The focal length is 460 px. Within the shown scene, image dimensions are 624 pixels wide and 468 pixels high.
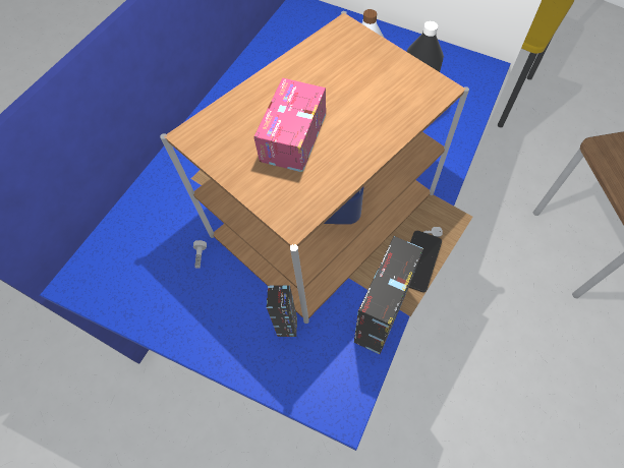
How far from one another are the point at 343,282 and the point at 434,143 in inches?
14.52

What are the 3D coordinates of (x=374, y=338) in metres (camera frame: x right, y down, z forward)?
(0.122, 0.203, 0.891)

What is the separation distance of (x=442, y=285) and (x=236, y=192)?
1213 millimetres

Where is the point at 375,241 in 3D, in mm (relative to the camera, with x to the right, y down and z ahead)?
(151, 19, 1085)

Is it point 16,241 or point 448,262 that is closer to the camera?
point 16,241

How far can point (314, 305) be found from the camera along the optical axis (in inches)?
40.08

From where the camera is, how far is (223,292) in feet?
3.456

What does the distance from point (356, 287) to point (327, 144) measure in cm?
38.1

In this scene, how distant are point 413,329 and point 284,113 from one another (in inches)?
45.79

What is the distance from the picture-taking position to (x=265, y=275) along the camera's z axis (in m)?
1.058

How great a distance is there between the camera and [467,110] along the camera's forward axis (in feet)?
4.204

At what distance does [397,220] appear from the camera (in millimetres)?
1110

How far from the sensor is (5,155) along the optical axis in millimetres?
904

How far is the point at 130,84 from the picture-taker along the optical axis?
1112 millimetres

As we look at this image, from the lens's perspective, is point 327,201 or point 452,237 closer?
point 327,201

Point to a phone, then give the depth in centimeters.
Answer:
[426,259], 105.8 centimeters

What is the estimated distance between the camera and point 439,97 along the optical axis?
832 millimetres

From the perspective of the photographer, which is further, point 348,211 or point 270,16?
point 270,16

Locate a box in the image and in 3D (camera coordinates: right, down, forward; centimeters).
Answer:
(291,124), at (-3.0, -17.0, 72.8)
